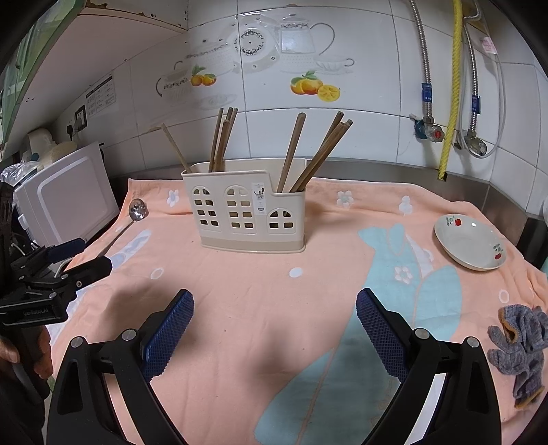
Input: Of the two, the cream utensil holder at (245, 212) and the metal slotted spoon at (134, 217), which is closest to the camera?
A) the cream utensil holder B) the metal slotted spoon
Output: A) the cream utensil holder
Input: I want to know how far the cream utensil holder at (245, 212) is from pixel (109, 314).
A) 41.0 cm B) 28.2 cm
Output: B) 28.2 cm
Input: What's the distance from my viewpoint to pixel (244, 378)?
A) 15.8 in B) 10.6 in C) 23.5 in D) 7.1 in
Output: D) 7.1 in
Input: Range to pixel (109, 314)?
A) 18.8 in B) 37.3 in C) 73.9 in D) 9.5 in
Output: D) 9.5 in
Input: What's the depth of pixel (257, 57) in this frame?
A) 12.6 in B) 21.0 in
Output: A) 12.6 in
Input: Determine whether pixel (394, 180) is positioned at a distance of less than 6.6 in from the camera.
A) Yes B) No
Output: B) No
